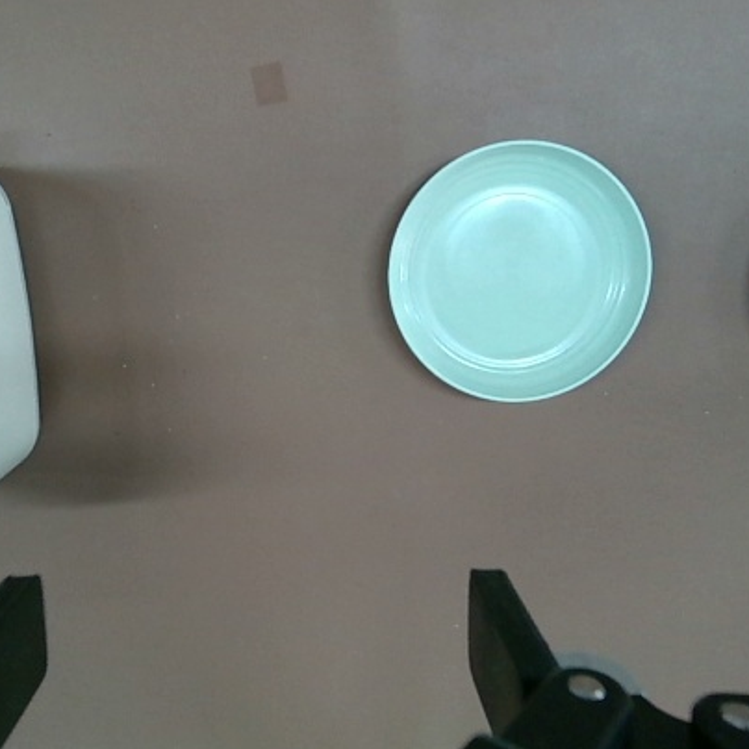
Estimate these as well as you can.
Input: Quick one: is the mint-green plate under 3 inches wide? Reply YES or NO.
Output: NO
